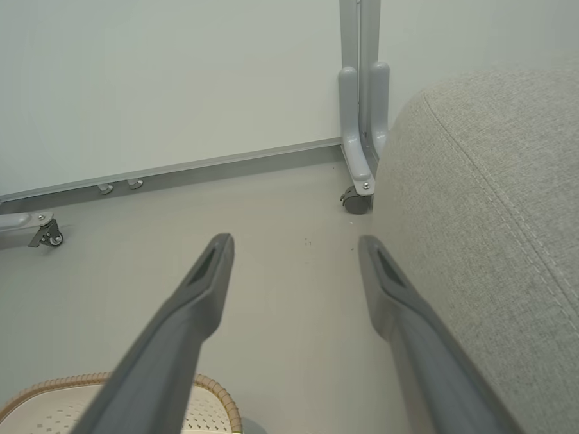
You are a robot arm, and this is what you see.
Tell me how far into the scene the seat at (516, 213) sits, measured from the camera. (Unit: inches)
Depth: 7.7 in.
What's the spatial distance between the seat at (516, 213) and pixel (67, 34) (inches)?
Straight line: 29.4 in.
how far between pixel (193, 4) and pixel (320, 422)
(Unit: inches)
Roughly 27.5 in in a straight line.
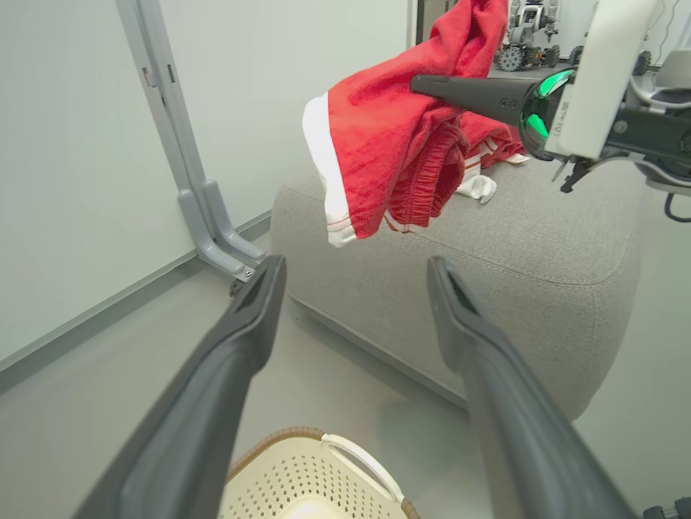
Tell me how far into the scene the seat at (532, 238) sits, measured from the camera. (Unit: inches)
Depth: 16.4 in.
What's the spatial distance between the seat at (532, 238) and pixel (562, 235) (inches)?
Straight line: 1.4 in.
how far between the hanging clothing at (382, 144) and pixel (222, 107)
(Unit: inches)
Roughly 29.1 in in a straight line.
